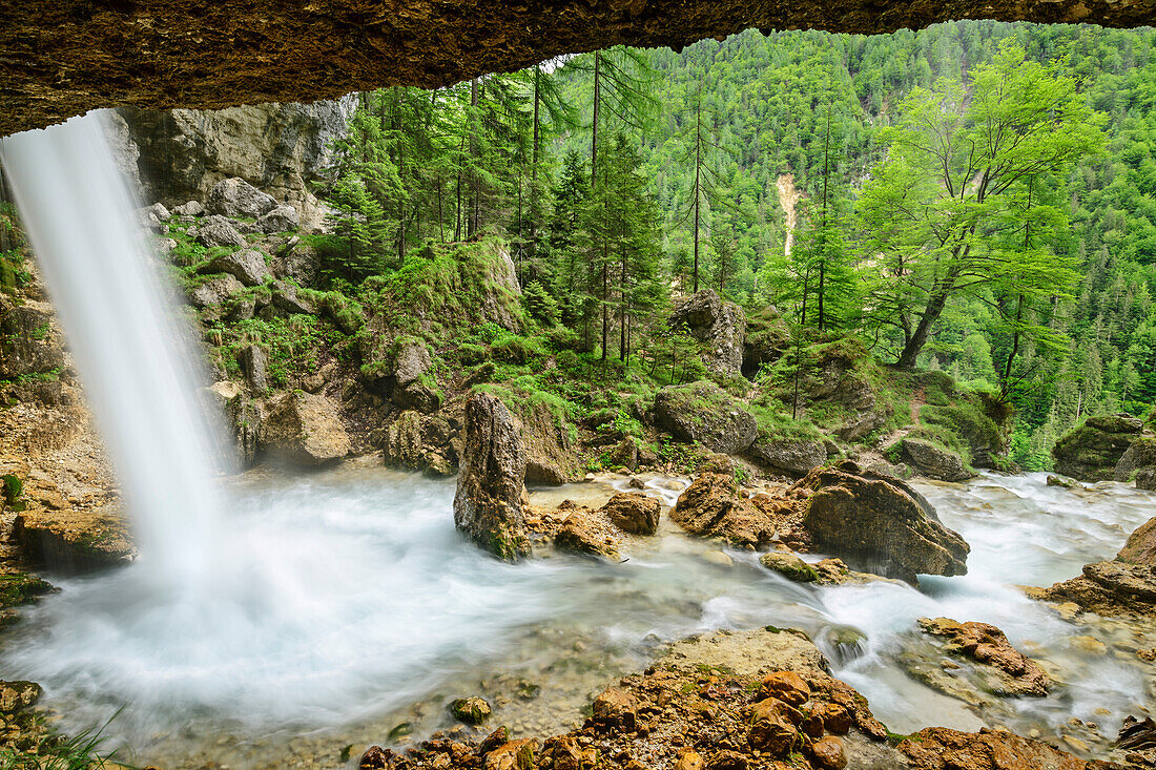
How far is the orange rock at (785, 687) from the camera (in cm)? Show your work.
Edges: (763, 678), (809, 696)
Physical size ≈ 40.4 cm
Size in pixels = √((809 - 763)² + (696 - 678)²) = 49 px
Focal length ≈ 440 px
Depth = focal length × physical size / size in pixels = 440 × 40.4 / 49 = 362.8 cm
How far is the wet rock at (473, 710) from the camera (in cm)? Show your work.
Edges: (451, 711), (491, 711)
Physical size ≈ 36.0 cm
Size in pixels = 491 - 451 = 40 px
Depth = focal length × physical size / size in pixels = 440 × 36.0 / 40 = 396.0 cm
